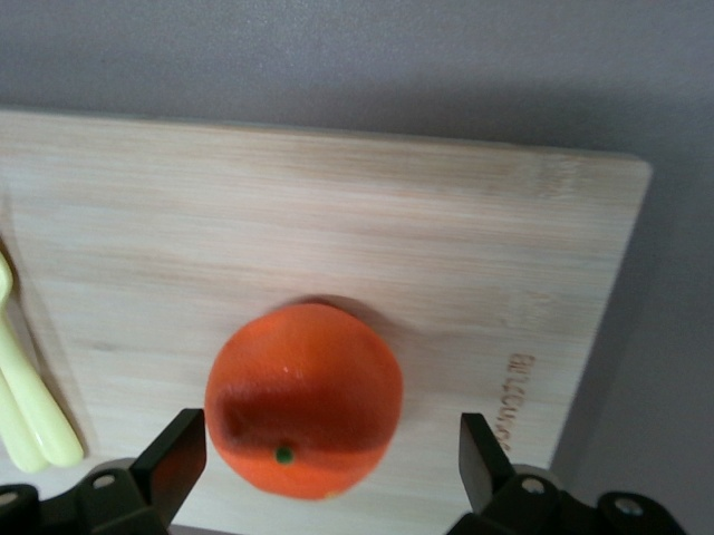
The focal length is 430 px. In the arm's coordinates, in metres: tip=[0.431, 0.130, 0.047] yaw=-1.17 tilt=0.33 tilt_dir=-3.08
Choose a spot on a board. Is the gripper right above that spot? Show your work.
Board: at (335, 222)
Spot straight below the gripper: (333, 435)
Offset right in the image ≈ -0.003 m
Offset up in the image ≈ 0.073 m
Image right, in the arm's axes = (cos(yaw), sin(yaw)) = (cos(-1.17), sin(-1.17)) = (0.390, -0.921)
Image up, in the arm's axes = (-sin(yaw), cos(yaw)) = (0.921, 0.390)
Move = offset right * image right + offset up * image up = -0.003 * (0.390, -0.921) + 0.073 * (0.921, 0.390) = (0.066, 0.031) m
Goal = tip + move = (0.431, 0.130) + (0.066, 0.031) = (0.497, 0.161) m
Distance to move = sqrt(0.066^2 + 0.031^2) = 0.073 m
Lined up (within 0.02 m)? 0.073 >= 0.02, so no
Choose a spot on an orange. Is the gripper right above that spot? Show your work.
Orange: at (302, 398)
Spot straight below the gripper: (333, 435)
Offset right in the image ≈ -0.008 m
Offset up in the image ≈ 0.025 m
Image right, in the arm's axes = (cos(yaw), sin(yaw)) = (cos(-1.17), sin(-1.17)) = (0.390, -0.921)
Image up, in the arm's axes = (-sin(yaw), cos(yaw)) = (0.921, 0.390)
Move = offset right * image right + offset up * image up = -0.008 * (0.390, -0.921) + 0.025 * (0.921, 0.390) = (0.020, 0.017) m
Goal = tip + move = (0.431, 0.130) + (0.020, 0.017) = (0.451, 0.147) m
Distance to move = sqrt(0.020^2 + 0.017^2) = 0.026 m
Lined up (within 0.02 m)? 0.026 >= 0.02, so no
